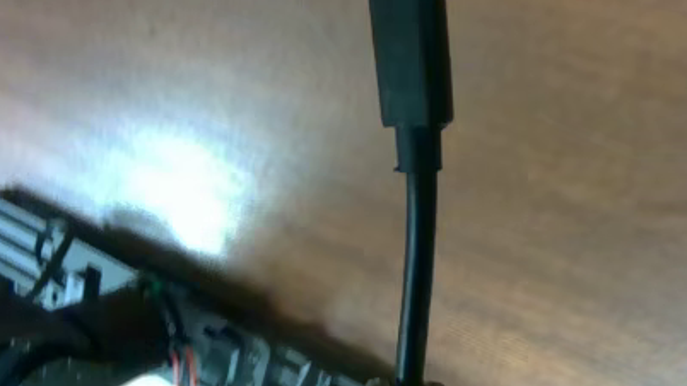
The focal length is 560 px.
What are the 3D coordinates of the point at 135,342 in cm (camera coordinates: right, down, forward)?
(-12.8, 9.4, 36.2)

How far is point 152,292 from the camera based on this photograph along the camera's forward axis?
39.4cm

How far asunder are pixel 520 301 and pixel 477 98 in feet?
0.390

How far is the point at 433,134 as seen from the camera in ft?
0.283

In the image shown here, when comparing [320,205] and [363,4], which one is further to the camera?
[320,205]

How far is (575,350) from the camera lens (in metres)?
0.296

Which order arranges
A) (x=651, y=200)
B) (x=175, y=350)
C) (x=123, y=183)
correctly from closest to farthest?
(x=651, y=200) → (x=175, y=350) → (x=123, y=183)

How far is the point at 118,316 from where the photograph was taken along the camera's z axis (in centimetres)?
36.4

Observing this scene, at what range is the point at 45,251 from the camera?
17.89 inches

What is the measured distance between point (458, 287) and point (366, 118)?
117 millimetres

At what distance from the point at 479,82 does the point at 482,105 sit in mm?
13

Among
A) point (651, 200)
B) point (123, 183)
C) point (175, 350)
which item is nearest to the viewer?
point (651, 200)

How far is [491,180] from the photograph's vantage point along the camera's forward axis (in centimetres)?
30.9

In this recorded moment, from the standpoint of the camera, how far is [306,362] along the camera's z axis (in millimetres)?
361

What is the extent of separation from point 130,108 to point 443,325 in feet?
0.910

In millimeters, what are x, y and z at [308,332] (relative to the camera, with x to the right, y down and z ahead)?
(-23, 95, 380)

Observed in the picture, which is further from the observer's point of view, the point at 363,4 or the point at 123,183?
the point at 123,183

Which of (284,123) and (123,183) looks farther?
(123,183)

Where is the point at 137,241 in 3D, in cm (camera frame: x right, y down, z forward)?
(-15.5, 3.7, 44.4)

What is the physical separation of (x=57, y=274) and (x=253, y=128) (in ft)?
0.628

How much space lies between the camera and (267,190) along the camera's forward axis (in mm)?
382

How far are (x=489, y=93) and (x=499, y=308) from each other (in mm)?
124

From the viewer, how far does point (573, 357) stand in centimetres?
29.7
